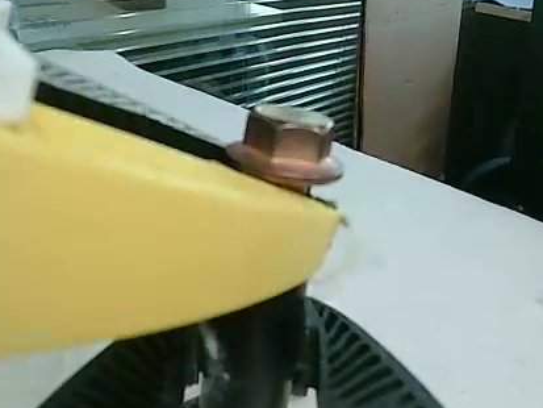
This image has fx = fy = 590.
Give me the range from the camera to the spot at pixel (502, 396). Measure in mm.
286 mm
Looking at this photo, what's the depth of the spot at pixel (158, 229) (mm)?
82 mm
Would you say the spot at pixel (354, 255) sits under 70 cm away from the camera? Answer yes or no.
yes
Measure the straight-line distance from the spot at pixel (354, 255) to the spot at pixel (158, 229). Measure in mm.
305 mm
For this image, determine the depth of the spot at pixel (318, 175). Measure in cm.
11.7 cm
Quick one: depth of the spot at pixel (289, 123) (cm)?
11.4 cm
